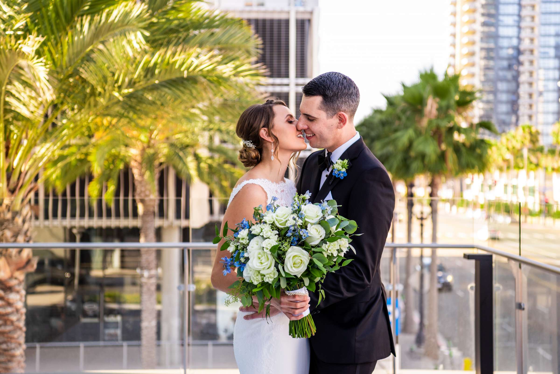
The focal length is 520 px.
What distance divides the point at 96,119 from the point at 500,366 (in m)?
6.90

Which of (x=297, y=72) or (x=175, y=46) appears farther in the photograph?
(x=297, y=72)

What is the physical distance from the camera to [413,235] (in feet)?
39.4

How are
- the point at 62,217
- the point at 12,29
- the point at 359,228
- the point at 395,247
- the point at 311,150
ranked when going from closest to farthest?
the point at 359,228
the point at 395,247
the point at 12,29
the point at 62,217
the point at 311,150

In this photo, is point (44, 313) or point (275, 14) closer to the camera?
point (44, 313)

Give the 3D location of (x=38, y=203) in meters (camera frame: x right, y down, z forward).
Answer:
(-4.93, 0.34, 10.67)

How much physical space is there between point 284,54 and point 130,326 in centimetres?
2390

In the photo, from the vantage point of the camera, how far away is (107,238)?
8.81 metres

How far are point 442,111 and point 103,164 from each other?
12774 millimetres

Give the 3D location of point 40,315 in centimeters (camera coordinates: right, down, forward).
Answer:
(-337, 180, 736)

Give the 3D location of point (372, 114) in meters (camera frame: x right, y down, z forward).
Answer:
(5.31, -4.14, 29.95)

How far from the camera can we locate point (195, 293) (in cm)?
593

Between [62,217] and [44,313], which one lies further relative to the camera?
[62,217]

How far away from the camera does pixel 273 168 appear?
2.99 meters

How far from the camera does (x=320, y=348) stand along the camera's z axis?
2.62m

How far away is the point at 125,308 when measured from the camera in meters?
10.1

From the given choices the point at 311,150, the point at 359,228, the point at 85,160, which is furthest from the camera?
the point at 311,150

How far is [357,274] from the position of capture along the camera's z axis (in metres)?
2.42

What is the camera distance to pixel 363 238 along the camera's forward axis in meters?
2.42

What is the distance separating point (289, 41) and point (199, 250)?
88.6ft

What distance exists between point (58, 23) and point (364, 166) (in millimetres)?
4887

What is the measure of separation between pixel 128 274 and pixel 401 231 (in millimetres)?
4582

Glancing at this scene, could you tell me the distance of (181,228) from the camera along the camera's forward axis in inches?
228
